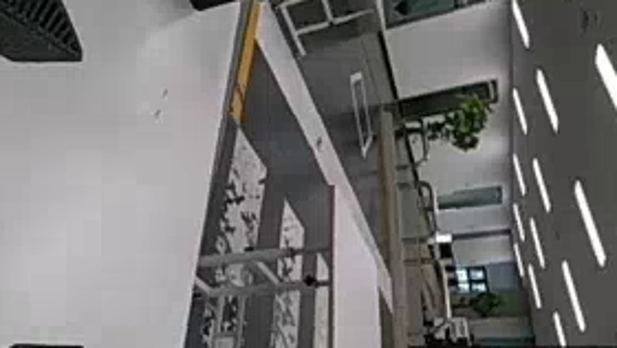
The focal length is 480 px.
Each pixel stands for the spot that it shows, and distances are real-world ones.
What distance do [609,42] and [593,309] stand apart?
3979 millimetres

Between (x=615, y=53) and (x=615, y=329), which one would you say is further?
(x=615, y=329)

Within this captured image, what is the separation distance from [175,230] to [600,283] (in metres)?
7.51

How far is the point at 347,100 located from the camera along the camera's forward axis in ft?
20.05

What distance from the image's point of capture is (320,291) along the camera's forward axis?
364.6 cm

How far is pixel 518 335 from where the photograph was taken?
41.125ft

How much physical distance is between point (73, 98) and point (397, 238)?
280.08 inches

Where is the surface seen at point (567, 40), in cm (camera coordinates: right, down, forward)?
(332.4, -171.7, 666.0)

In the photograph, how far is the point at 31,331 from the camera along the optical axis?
0.35 meters

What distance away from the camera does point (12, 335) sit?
1.105ft

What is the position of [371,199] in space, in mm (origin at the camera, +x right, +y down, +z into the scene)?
(856, 365, 6838)

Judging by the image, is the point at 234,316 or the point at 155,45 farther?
the point at 234,316

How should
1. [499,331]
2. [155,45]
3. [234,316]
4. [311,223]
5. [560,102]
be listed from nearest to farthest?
1. [155,45]
2. [234,316]
3. [311,223]
4. [560,102]
5. [499,331]

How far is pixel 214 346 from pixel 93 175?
1.75 m

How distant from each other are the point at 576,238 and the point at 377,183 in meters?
3.07

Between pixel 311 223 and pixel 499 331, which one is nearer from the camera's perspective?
pixel 311 223

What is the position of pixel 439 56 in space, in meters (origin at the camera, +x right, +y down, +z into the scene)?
(2.484, -2.258, 9.662)

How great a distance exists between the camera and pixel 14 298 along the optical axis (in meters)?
0.34

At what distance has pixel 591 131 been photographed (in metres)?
6.24

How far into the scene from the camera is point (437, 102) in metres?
10.25

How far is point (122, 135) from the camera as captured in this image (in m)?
0.51

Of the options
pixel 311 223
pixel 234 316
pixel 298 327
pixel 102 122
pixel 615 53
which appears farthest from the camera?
pixel 615 53

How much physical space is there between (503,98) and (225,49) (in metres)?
10.36
